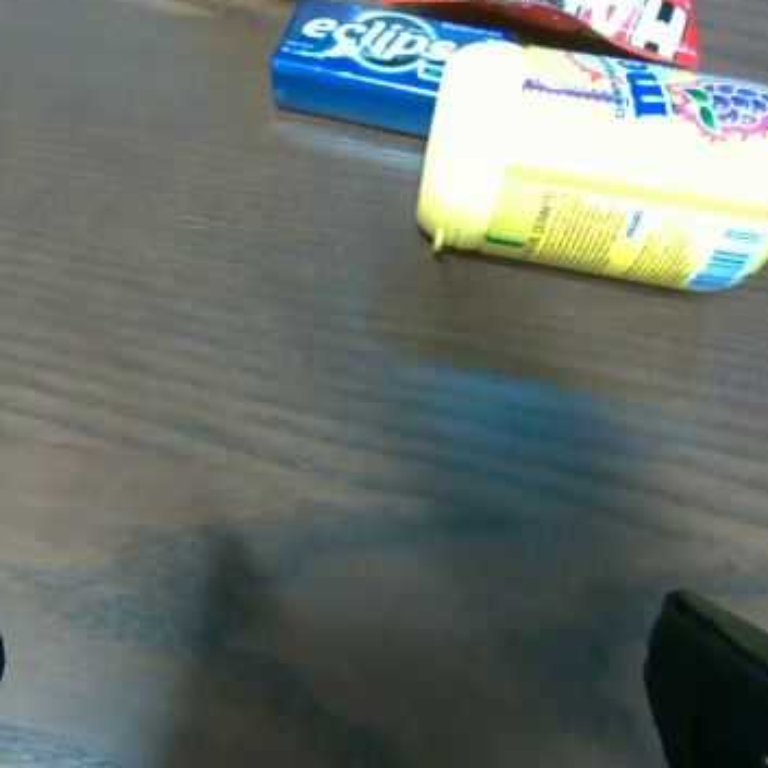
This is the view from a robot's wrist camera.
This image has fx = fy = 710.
In the wrist camera's image, what's the vertical gap between the blue Oreo pack and the gripper's pointing direction? [metres] Should be 0.065m up.
How far must you still advance to be level with the yellow bottle? [metres] About 0.108m, forward only.
Distance of the red packet from the gripper fingertips? [metres] 0.247m, roughly.
What side-to-side motion aligns the claw with the yellow bottle? [metres] My estimate is 0.073m to the right.
